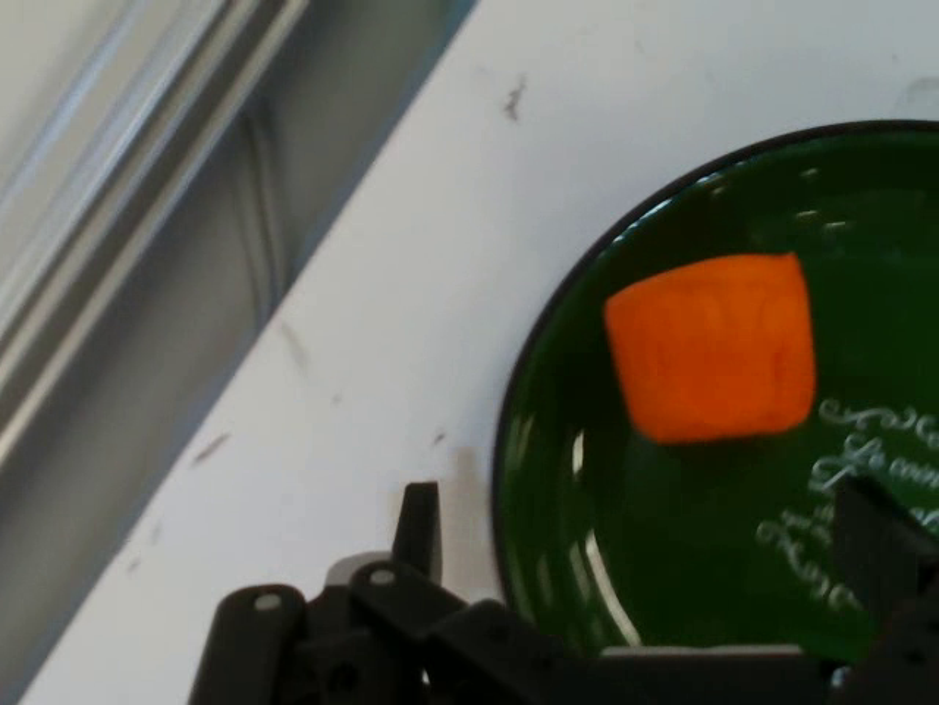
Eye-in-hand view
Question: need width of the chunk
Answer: 5.9 cm.

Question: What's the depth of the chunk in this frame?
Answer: 24.9 cm.

